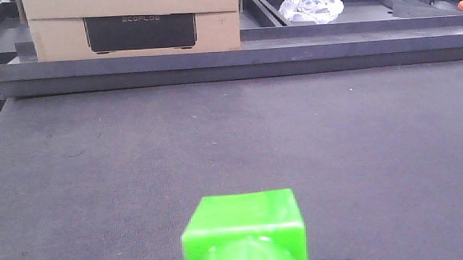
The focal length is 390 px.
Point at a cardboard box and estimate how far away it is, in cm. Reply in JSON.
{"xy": [70, 30], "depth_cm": 88.5}
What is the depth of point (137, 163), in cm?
72.2
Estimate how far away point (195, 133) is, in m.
0.810
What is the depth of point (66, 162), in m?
0.726
